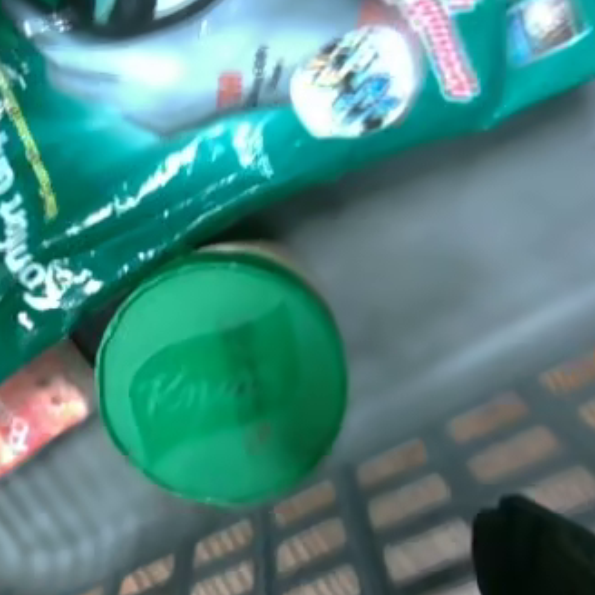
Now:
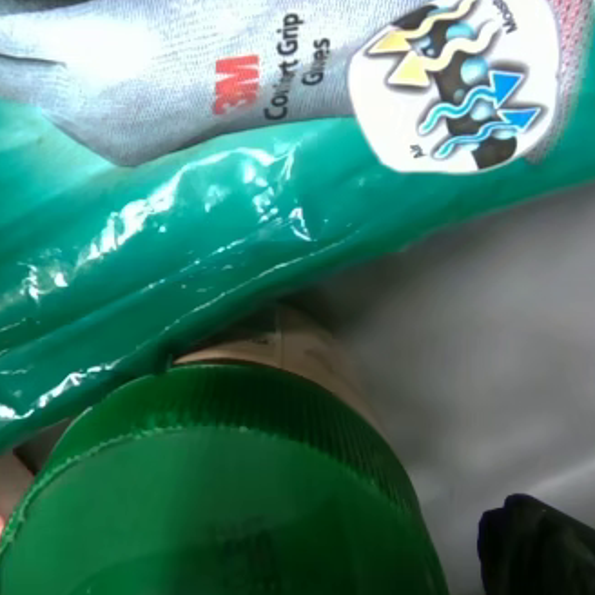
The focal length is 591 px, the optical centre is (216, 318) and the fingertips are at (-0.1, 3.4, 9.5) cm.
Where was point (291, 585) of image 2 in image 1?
[261, 361]
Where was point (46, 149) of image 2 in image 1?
[116, 129]
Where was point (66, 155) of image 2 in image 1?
[129, 132]
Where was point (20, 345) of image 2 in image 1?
[108, 239]
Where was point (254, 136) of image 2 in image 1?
[238, 118]
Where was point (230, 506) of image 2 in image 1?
[227, 309]
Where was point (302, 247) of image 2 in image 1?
[266, 179]
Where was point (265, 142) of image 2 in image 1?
[244, 121]
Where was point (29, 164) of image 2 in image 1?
[106, 138]
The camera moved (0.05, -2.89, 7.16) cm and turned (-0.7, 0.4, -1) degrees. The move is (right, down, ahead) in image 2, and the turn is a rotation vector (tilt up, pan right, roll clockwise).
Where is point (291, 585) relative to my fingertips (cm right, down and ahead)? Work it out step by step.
Same point in image 1: (261, 361)
Lens distortion: small
With the camera's turn undone = (261, 361) rotated by (0.7, -0.4, 1) degrees = (256, 354)
Shift in y = 354 − 585 = -231 px
Pixels from centre = 354 − 318 = 36 px
Depth = (focal length × move down − pixels from centre × move ahead) ÷ shift = (591 × (-2.89) − 36 × 7.16) ÷ (-231) = (-1707.99 − 257.76) ÷ (-231) = -1965.75 ÷ (-231) = 8.5 cm
Right of the camera = (x − centre x) × depth ÷ focal length = (291 − 216) × 8.5 ÷ 591 = 1.1 cm
Down from the camera = (y − centre y) × depth ÷ focal length = (585 − 318) × 8.5 ÷ 591 = 3.8 cm
From the fingertips = (right, down, depth) − fingertips = (1.1, 3.8, 8.5) − (-0.1, 3.4, 9.5) = (1.2, 0.4, -1.0) cm
Is that point where the fingertips would close? yes
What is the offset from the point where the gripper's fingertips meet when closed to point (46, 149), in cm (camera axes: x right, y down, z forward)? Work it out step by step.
Same point in image 1: (116, 129)
Lens distortion: small
With the camera's turn undone = (116, 129) rotated by (0.7, -0.4, 1) degrees = (115, 119)
Shift in x = 115 − 46 = 69 px
Pixels from centre = 115 − 216 = -101 px
Depth = (focal length × move right − pixels from centre × move ahead) ÷ shift = (591 × 0.05 − (-101) × 7.16) ÷ 69 = (29.55 − (-723.16)) ÷ 69 = 752.71 ÷ 69 = 10.9 cm
Right of the camera = (x − centre x) × depth ÷ focal length = (46 − 216) × 10.9 ÷ 591 = -3.1 cm
Down from the camera = (y − centre y) × depth ÷ focal length = (149 − 318) × 10.9 ÷ 591 = -3.1 cm
From the fingertips = (right, down, depth) − fingertips = (-3.1, -3.1, 10.9) − (-0.1, 3.4, 9.5) = (-3.0, -6.5, 1.4) cm
Is that point where the fingertips would close? no
